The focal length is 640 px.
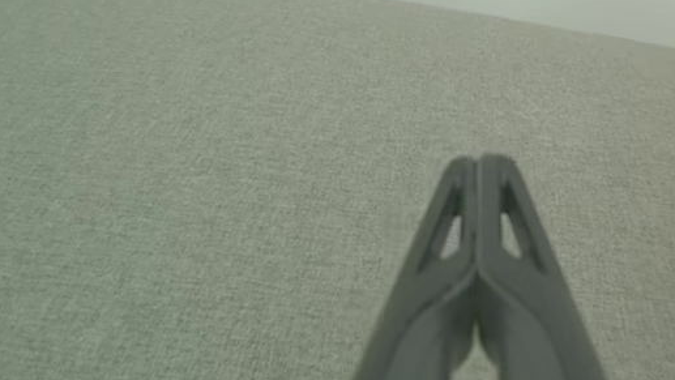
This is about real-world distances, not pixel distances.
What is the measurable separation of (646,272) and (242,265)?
0.151 metres

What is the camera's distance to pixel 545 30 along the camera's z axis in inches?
16.20

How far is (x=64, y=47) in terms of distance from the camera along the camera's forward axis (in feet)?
1.174

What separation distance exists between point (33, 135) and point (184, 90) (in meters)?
0.065

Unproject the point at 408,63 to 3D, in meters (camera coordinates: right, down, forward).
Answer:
(0.039, -0.071, 0.354)

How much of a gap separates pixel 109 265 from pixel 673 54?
0.366 meters

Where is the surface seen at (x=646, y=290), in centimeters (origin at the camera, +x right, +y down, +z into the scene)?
(11.5, 3.9, 22.8)

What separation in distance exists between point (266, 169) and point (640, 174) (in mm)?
169

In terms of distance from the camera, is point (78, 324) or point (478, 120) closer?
point (78, 324)

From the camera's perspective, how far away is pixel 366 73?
0.341m

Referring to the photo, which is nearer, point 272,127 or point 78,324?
point 78,324

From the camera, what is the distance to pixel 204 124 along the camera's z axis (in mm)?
300

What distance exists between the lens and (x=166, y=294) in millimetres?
230

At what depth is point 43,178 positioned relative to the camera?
0.897ft

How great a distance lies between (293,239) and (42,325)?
81mm

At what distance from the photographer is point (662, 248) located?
0.244 metres

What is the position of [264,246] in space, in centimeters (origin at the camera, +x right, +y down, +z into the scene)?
(-2.5, 2.0, 24.5)

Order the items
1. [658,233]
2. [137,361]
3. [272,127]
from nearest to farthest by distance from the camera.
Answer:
[137,361] → [658,233] → [272,127]

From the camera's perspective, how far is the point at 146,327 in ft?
0.726

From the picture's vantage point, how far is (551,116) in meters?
0.314

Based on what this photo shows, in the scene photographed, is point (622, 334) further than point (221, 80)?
No

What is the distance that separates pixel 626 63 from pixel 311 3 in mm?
211

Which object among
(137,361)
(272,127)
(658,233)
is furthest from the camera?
(272,127)
